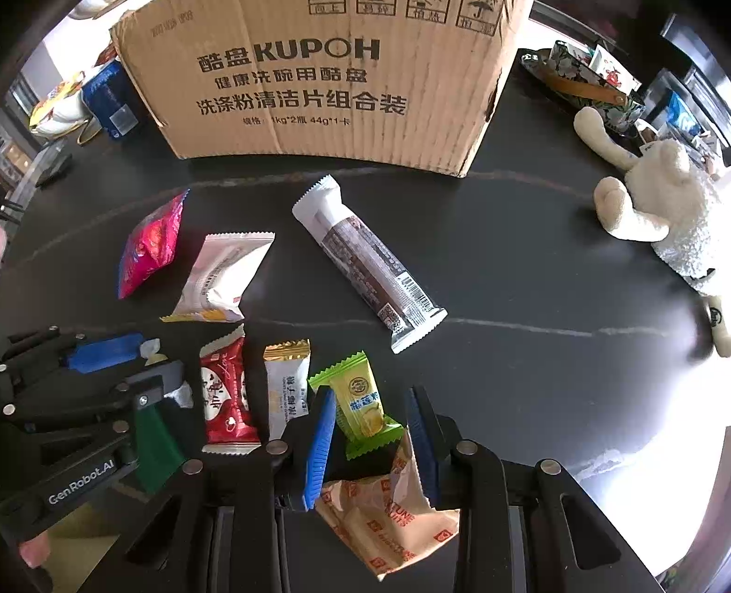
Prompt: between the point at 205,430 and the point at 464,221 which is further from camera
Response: the point at 464,221

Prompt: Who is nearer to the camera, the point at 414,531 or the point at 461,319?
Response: the point at 414,531

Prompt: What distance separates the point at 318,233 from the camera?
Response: 16.0 cm

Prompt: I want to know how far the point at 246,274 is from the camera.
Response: 14.8 cm

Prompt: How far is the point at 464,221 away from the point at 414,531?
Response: 17.4 cm

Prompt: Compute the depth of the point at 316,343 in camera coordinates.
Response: 15.0 cm

